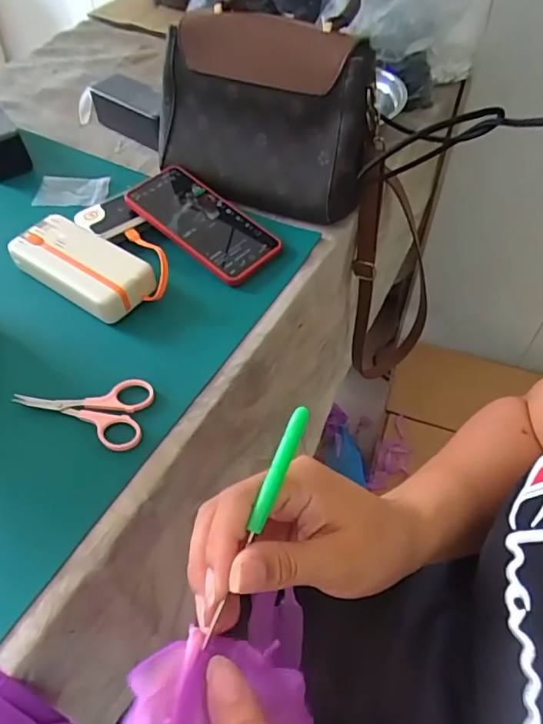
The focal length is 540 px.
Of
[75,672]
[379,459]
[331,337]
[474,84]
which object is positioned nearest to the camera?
[75,672]

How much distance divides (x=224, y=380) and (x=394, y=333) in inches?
40.23

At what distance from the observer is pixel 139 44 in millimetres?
817

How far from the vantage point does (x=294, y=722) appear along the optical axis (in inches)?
11.35

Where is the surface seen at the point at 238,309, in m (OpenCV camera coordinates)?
(-0.032, -0.051, 0.516)

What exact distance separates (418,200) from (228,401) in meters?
0.608

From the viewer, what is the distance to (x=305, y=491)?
0.262 meters

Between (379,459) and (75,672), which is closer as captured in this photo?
(75,672)

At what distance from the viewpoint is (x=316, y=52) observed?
51.9cm

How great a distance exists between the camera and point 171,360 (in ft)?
1.564

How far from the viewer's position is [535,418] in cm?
41.7

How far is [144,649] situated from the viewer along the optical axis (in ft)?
1.528

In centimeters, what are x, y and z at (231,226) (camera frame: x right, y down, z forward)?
(-4.1, -14.1, 55.5)

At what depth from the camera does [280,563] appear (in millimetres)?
244

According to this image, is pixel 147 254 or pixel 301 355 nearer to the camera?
pixel 147 254

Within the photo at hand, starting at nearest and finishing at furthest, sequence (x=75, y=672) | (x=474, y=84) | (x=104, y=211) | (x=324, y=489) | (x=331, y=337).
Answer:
(x=324, y=489) → (x=75, y=672) → (x=104, y=211) → (x=331, y=337) → (x=474, y=84)

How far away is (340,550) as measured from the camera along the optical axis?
257mm

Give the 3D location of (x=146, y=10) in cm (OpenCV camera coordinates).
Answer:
(-20.4, -57.4, 87.4)

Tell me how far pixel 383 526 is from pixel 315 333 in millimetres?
375

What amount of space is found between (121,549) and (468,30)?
792 millimetres

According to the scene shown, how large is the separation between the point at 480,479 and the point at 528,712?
138 mm

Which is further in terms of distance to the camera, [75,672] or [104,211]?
[104,211]

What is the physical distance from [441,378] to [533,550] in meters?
1.077
